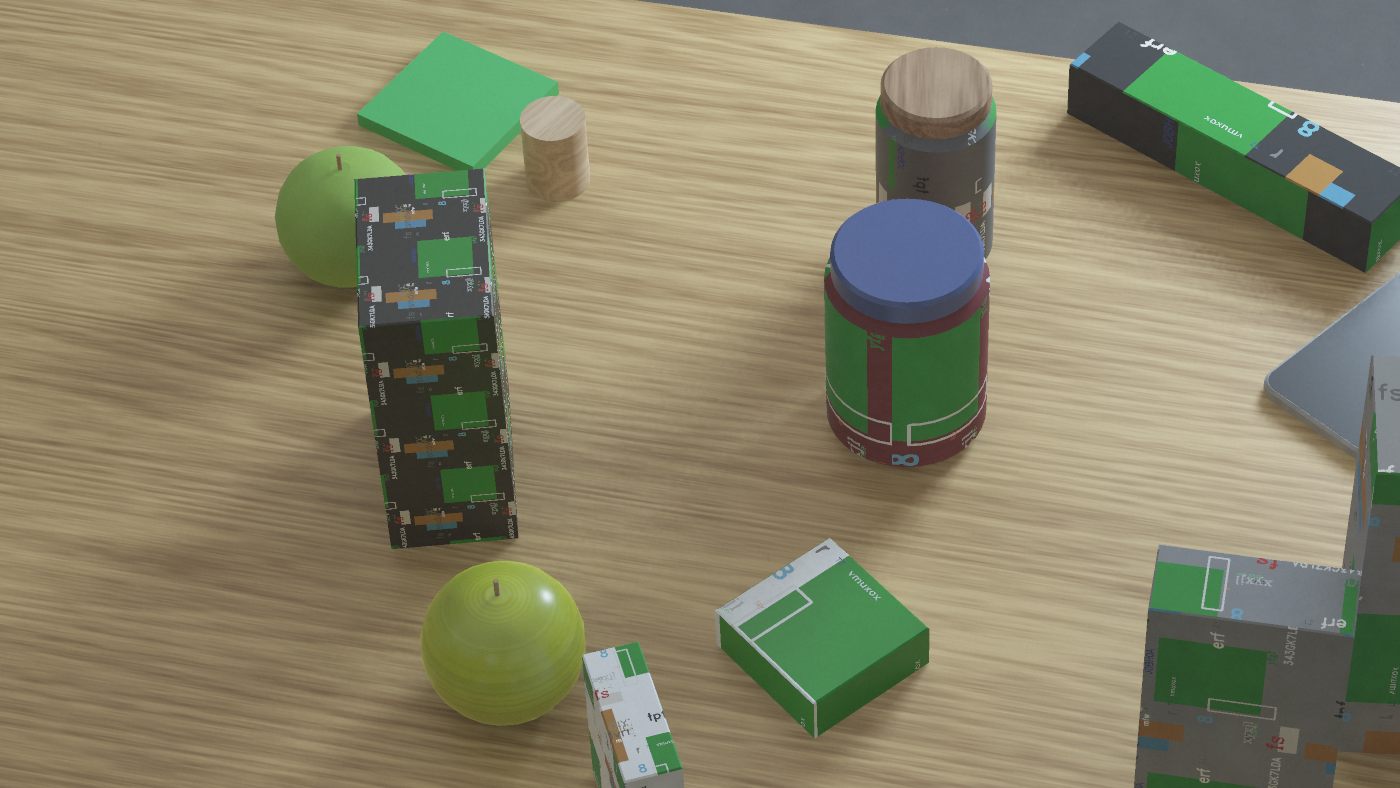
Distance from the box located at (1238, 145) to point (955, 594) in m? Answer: 0.32m.
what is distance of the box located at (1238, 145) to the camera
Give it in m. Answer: 2.01m.
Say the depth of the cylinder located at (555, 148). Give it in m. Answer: 2.03m.
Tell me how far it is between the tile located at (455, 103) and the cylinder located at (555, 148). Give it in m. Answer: 0.10m.
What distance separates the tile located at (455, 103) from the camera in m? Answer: 2.10m.
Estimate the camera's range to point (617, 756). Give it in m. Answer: 1.69m.
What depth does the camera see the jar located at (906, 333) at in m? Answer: 1.84m.
